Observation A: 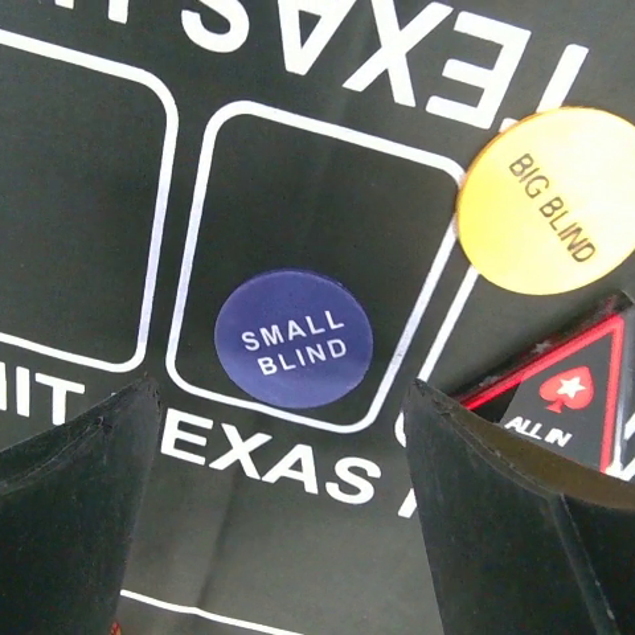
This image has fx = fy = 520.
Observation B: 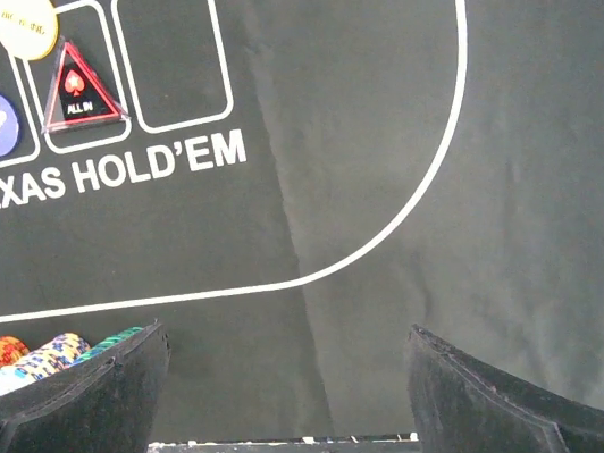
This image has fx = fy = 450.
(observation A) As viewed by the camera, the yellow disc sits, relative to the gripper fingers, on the right.
